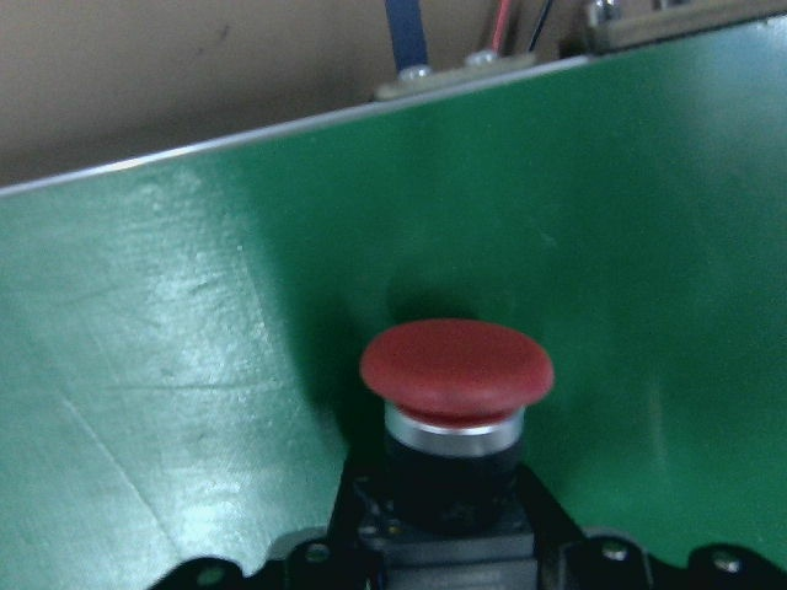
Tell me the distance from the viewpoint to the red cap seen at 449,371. around 11.5 cm
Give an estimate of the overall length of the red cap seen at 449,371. around 4.0 cm
